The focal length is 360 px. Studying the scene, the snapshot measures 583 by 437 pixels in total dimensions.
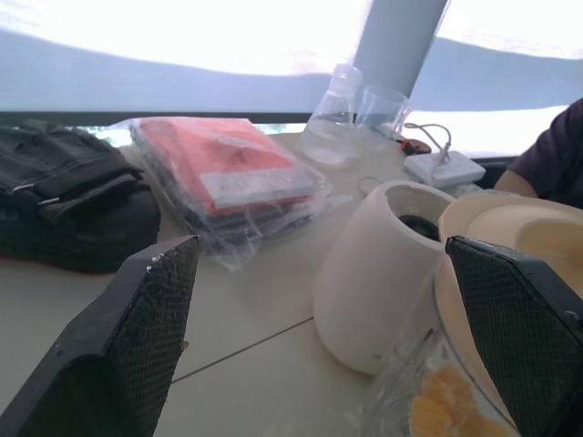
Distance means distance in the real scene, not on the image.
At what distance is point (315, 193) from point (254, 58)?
43.2 centimetres

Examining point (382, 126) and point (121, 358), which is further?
point (382, 126)

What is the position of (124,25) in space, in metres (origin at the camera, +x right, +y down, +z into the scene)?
(-0.278, -0.328, 0.603)

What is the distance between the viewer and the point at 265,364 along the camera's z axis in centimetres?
32.1

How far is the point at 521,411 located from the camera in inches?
2.76

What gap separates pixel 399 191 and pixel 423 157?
0.437m

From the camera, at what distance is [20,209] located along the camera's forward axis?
31.2cm

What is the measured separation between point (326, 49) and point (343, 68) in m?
0.282

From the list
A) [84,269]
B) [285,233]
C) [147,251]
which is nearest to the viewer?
[147,251]

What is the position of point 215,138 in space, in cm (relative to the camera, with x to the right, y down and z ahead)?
(-9.8, -10.7, 47.9)

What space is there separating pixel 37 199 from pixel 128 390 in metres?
0.321

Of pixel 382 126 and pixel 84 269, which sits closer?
pixel 84 269

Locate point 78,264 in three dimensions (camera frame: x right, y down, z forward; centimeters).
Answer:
(-20.3, 4.4, 34.6)

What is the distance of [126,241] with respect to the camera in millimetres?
357

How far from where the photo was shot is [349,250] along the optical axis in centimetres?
30.9

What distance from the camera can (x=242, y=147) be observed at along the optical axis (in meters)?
0.477

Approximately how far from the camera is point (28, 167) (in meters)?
0.352

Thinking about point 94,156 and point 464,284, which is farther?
point 94,156

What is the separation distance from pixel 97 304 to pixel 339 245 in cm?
27.6

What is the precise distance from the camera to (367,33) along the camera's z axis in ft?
2.846

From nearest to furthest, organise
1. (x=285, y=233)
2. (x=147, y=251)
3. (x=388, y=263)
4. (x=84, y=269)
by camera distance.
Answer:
(x=147, y=251)
(x=388, y=263)
(x=84, y=269)
(x=285, y=233)

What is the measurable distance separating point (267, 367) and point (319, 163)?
400 mm

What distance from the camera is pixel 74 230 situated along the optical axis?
325 mm
